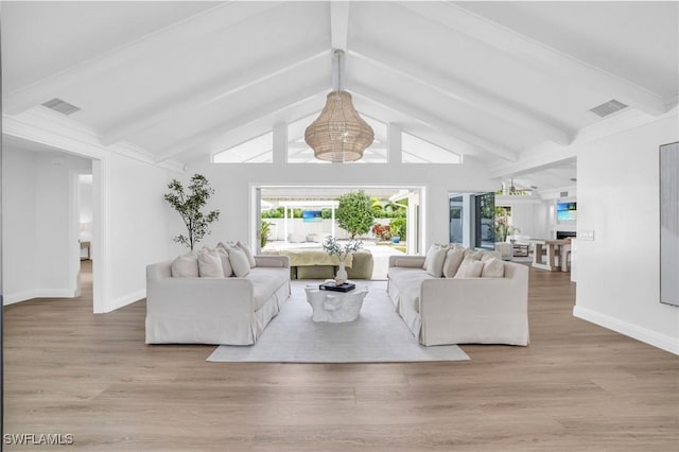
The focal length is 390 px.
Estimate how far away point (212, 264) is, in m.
4.234
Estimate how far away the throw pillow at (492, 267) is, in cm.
402.3
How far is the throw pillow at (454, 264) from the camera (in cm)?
497.7
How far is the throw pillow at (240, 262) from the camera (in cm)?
507.8
